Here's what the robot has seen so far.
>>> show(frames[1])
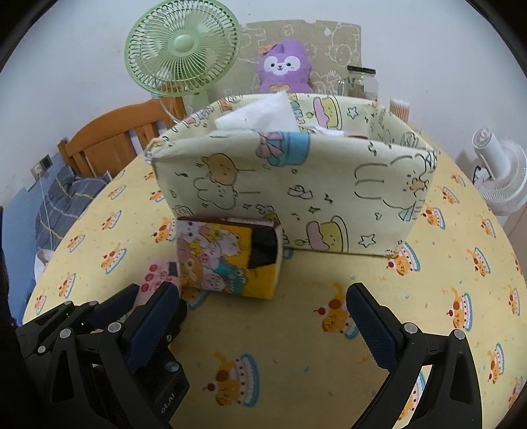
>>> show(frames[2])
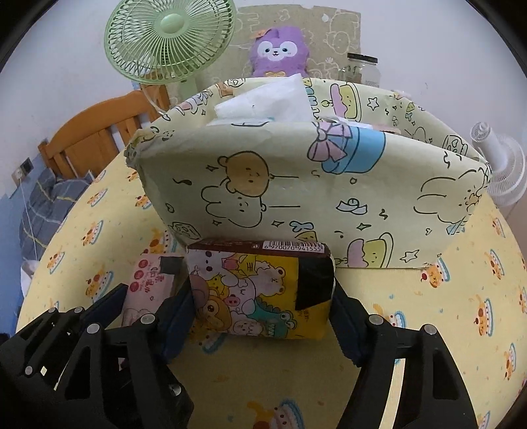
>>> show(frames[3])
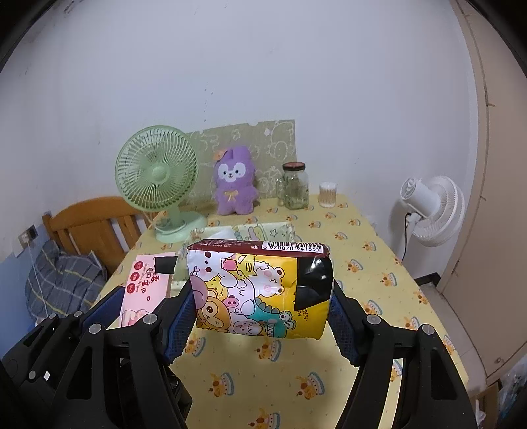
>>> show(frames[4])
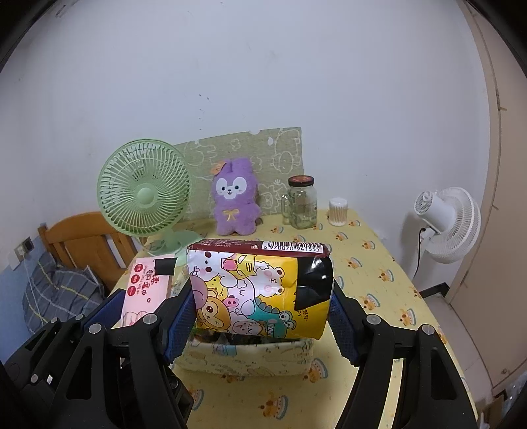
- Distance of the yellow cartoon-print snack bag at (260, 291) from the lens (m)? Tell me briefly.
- 0.09 metres, roughly.
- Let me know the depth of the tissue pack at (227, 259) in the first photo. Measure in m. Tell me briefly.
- Roughly 0.13 metres.
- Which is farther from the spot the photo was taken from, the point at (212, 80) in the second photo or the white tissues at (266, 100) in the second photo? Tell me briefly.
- The point at (212, 80) in the second photo, by depth.
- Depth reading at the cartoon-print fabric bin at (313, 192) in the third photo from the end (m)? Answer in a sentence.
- It's roughly 0.08 metres from the lens.
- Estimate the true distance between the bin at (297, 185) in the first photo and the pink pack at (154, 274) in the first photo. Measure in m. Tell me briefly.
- ~0.15 metres
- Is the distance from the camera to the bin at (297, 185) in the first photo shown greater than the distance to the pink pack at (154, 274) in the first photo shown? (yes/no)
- no
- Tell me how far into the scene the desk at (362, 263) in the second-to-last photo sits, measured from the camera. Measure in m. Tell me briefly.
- Estimated at 0.39 metres.
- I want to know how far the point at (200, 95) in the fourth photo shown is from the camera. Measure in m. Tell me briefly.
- 0.50 metres or so.
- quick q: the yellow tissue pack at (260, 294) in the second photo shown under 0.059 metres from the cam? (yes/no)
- no
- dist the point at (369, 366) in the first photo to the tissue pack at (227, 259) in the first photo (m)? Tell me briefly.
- Around 0.12 metres, point to point.
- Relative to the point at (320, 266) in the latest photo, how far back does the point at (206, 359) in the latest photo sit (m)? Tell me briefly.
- Approximately 0.11 metres.
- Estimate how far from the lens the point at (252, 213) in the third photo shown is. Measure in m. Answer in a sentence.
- The point at (252, 213) in the third photo shown sits about 0.65 metres away.
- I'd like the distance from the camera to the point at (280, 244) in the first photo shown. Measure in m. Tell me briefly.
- 0.13 metres or so.
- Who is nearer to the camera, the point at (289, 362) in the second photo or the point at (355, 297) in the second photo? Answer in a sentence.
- The point at (289, 362) in the second photo is closest.
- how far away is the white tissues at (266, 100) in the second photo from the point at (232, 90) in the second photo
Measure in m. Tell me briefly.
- 0.05 metres or so.
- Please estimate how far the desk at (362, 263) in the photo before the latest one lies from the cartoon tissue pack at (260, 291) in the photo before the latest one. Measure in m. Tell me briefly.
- Around 0.37 metres.
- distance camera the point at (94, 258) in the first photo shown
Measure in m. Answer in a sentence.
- That's 0.19 metres.
